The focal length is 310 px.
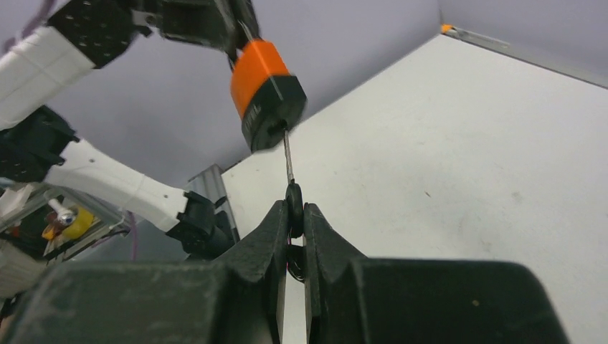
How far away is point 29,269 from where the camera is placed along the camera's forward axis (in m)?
2.117

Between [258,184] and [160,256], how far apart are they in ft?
0.915

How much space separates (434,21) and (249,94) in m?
0.892

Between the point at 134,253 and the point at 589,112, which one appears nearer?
the point at 589,112

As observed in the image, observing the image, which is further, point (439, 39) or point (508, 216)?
point (439, 39)

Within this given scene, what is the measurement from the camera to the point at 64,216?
0.882 metres

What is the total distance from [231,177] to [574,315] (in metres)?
0.685

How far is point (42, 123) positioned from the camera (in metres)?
0.424

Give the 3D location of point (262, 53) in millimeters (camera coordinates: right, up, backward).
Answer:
(-19, 59, -155)

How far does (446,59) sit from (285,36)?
1.302ft

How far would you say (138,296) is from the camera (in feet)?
0.103

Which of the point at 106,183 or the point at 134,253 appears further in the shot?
the point at 134,253

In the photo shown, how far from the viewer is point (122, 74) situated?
0.656m

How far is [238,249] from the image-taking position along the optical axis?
0.089 metres

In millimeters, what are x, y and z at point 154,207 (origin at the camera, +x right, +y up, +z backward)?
(-242, -59, -510)

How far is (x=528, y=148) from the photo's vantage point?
514mm

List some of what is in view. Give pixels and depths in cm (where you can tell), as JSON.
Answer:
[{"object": "slim metal key", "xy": [288, 159]}, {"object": "blocky orange padlock", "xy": [266, 93], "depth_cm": 15.2}]

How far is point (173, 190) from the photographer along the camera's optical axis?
0.542m
